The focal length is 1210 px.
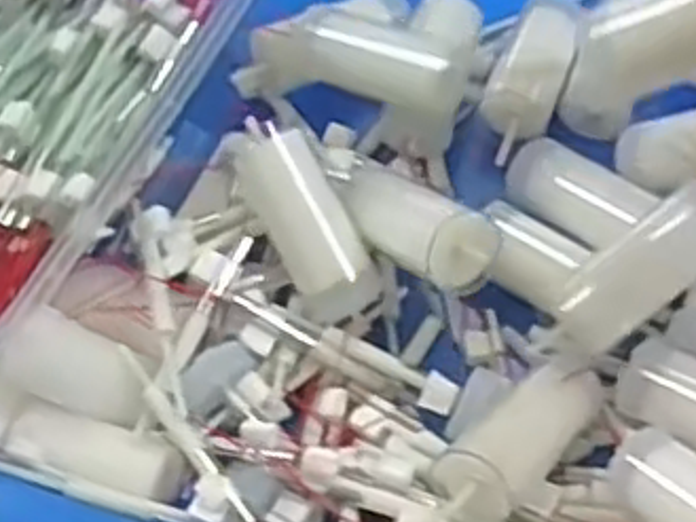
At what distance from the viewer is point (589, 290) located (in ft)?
0.966

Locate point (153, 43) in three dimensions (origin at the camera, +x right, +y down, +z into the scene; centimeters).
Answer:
(-5.1, -5.8, 33.2)

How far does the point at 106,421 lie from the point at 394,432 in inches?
2.82

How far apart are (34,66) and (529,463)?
0.545 feet

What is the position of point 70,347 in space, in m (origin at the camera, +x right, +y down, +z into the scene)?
(-0.067, 0.022, 0.303)

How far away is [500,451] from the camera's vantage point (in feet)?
0.884

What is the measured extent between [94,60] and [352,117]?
7.7cm

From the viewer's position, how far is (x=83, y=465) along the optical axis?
29.9cm

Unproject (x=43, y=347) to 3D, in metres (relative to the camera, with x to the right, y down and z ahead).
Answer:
(-0.074, 0.022, 0.304)

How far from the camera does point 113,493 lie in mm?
292

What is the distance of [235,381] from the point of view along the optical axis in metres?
0.307

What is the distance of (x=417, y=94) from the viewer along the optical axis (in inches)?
13.21

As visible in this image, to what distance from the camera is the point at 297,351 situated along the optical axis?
314mm

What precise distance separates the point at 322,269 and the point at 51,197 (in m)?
0.068

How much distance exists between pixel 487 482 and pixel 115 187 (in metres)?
0.127

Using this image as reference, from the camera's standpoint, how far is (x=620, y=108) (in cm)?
35.2

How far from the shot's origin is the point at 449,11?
1.195 feet
